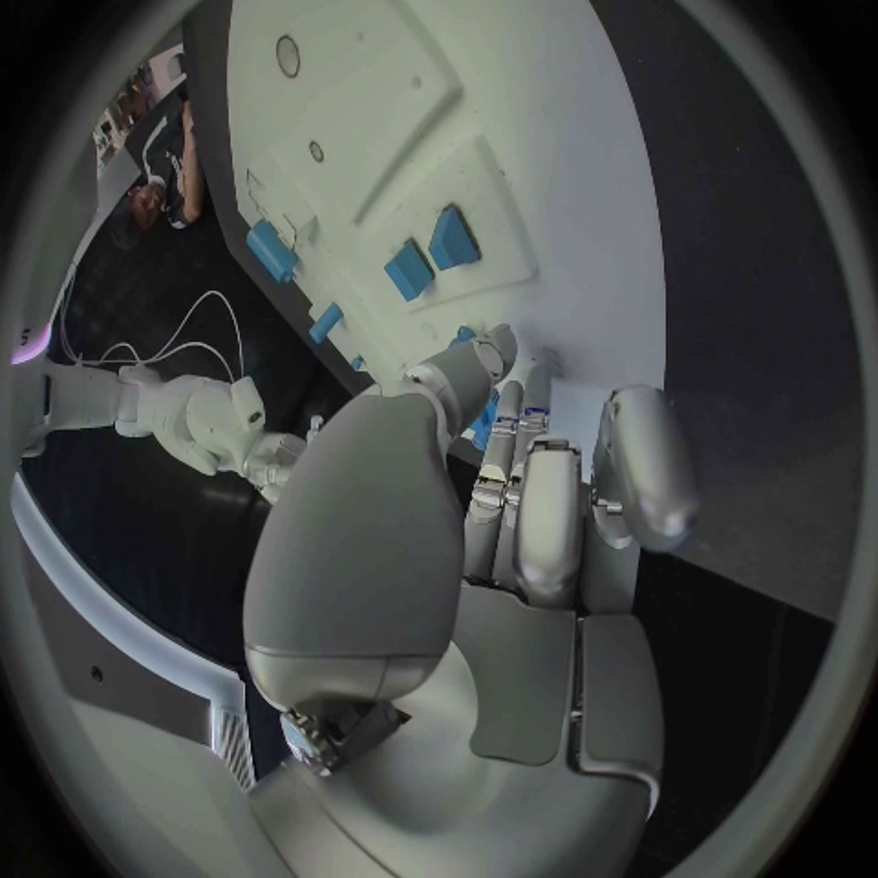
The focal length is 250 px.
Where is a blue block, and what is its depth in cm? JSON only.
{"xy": [406, 269], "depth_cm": 11.9}
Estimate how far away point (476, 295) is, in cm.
13.2
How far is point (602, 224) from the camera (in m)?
0.07
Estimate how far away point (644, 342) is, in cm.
8.4
